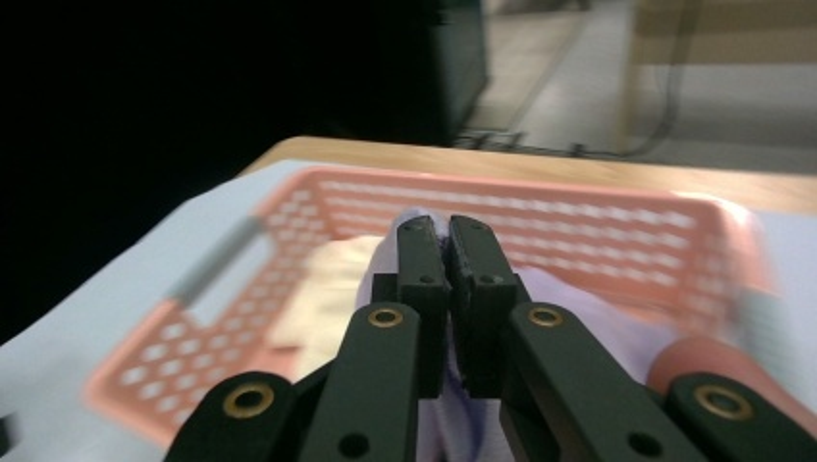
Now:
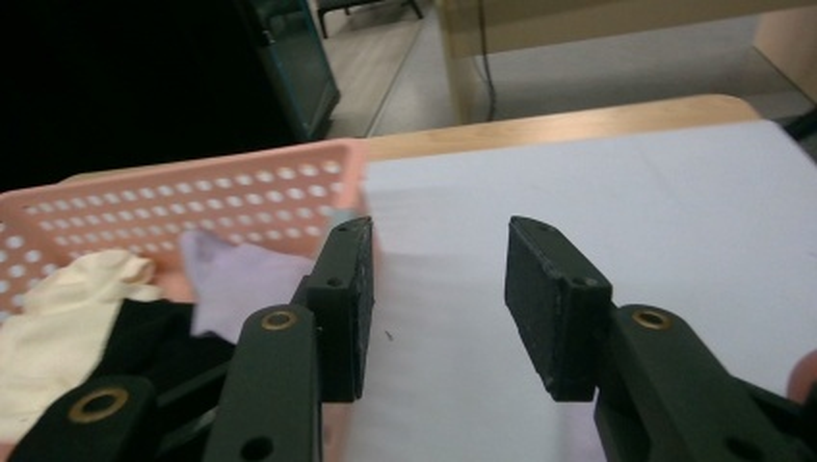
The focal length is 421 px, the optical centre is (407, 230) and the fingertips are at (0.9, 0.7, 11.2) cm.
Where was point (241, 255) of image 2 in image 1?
[529, 277]
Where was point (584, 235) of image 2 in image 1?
out of view
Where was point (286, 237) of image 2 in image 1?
[574, 269]
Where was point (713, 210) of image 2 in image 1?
out of view
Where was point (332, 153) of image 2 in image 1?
[690, 208]
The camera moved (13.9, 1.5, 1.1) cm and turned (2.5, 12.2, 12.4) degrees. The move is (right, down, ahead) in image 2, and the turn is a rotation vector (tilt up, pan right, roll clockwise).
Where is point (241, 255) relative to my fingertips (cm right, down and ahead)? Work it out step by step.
Same point in image 1: (529, 277)
Lens distortion: small
Without the rotation = (529, 277) rotated by (-2.5, -12.2, -12.4) degrees = (446, 276)
Disparity in x = 446 - 241 = 205 px
Pixels from centre = 446 - 407 = 39 px
Depth = (focal length * move right - pixels from centre * move ahead) / disparity = (421 * 13.9 - 39 * 1.1) / 205 = (5851.9 - 42.9) / 205 = 5809 / 205 = 28.3 cm
Right of the camera = (x - centre x) * depth / focal length = (241 - 407) * 28.3 / 421 = -11.2 cm
Down from the camera = (y - centre y) * depth / focal length = (255 - 230) * 28.3 / 421 = 1.7 cm
Offset = (right, down, depth) - fingertips = (-11.2, 1.7, 28.3) - (0.9, 0.7, 11.2) = (-12.1, 1.0, 17.1) cm
Between the fingers? no
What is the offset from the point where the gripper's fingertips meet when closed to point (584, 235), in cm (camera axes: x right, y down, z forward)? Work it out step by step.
Same point in image 1: out of view, so can't triangulate
Depth ≈ 25.3 cm
Right of the camera = (x - centre x) * depth / focal length = (584 - 407) * 25.3 / 421 = 10.6 cm
Down from the camera = (y - centre y) * depth / focal length = (235 - 230) * 25.3 / 421 = 0.3 cm
Offset = (right, down, depth) - fingertips = (10.6, 0.3, 25.3) - (0.9, 0.7, 11.2) = (9.7, -0.4, 14.1) cm
Between the fingers? no
